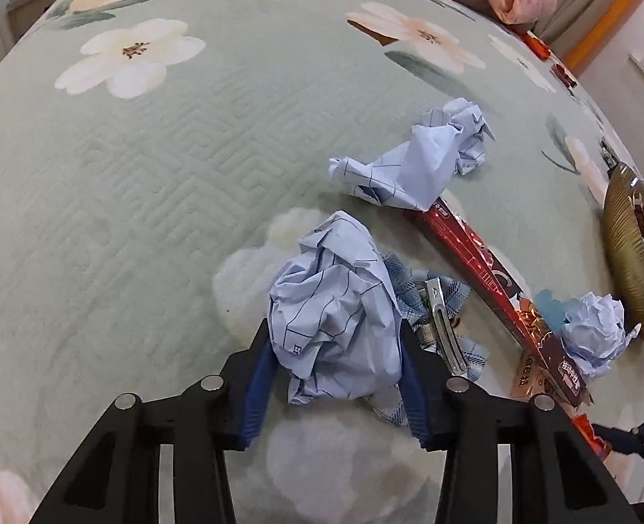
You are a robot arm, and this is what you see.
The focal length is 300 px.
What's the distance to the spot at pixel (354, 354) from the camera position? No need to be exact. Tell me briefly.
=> 10 centimetres or so.
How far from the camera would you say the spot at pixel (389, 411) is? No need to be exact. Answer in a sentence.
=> It's roughly 12 centimetres from the lens.
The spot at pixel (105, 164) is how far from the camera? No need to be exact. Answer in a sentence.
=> That's 13 centimetres.
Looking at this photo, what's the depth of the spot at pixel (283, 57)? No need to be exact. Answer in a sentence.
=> It's roughly 20 centimetres from the lens.
